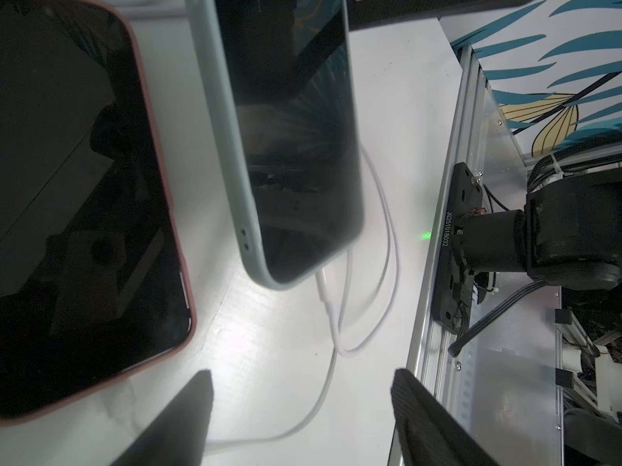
Operator: hey which is further back, pixel (371,128) or pixel (7,154)
Robot: pixel (371,128)
Operator: Is pixel (278,318) nearer to the point the photo was taken from than pixel (365,148)? (yes/no)
Robot: Yes
Operator: Does pixel (4,233) or pixel (131,70) sit farther from the camera?
Robot: pixel (131,70)
Operator: How far apart, point to point, are pixel (131,70) and pixel (4,233) in mm? Just the number.
Robot: 78
Operator: How far from the camera would you say pixel (544,268) is in mm? Just the number.
Robot: 252
Operator: how far pixel (371,128) from pixel (544,268)
Measure in mm. Just the number.
Robot: 202
